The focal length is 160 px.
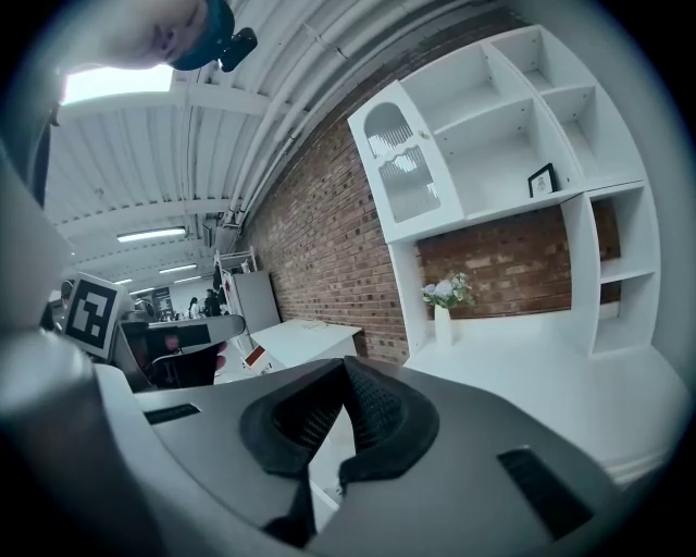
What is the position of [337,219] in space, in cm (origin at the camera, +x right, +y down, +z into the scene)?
(-6.6, -41.6, 120.4)

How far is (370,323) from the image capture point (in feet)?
3.836

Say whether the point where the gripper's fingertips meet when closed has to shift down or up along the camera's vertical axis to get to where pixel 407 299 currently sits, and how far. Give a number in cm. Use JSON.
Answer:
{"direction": "down", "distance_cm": 5.5}

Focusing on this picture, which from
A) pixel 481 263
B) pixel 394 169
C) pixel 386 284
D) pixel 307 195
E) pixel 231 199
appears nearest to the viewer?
pixel 394 169

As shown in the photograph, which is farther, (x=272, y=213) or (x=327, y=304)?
(x=272, y=213)

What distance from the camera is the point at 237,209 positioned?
2150 mm

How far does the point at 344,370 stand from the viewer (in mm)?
101

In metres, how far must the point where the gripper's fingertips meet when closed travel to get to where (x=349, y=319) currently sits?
1.251

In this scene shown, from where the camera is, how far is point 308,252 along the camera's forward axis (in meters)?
1.544

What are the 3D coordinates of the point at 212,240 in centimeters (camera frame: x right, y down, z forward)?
(-297.9, -73.5, 301.5)

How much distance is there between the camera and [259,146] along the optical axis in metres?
1.154

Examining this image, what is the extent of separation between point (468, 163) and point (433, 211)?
1.197 ft

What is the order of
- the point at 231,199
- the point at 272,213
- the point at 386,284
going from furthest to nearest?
the point at 231,199, the point at 272,213, the point at 386,284

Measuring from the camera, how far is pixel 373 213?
3.248 feet

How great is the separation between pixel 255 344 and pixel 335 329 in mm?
1318

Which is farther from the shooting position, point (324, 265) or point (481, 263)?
point (324, 265)

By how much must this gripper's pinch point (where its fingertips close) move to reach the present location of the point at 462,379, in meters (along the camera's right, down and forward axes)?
(0.388, 0.292, 0.309)

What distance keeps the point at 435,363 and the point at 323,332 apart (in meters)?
0.933

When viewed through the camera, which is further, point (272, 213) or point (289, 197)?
point (272, 213)

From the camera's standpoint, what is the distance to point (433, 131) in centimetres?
41.3

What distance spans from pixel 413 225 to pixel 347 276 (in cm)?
77.2

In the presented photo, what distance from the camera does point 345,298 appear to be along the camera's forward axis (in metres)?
1.305

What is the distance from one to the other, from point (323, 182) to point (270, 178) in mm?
1020

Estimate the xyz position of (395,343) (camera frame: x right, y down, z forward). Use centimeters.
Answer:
(33.4, 47.4, 104.4)

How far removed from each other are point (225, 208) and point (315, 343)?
2.686 metres

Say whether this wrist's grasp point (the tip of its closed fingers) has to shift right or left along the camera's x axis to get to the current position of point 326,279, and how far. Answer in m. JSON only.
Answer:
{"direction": "left", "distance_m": 0.165}

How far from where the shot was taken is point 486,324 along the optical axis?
581 millimetres
